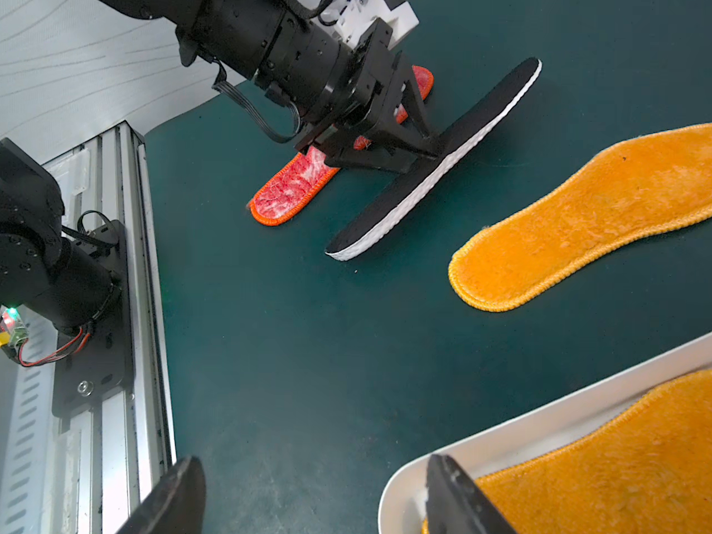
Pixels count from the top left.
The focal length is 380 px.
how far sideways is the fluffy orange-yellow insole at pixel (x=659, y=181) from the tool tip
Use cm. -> 26.0 cm to the right.
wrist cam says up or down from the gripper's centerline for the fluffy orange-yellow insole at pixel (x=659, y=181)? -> Up.
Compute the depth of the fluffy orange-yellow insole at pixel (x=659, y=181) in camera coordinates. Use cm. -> 27.8 cm.
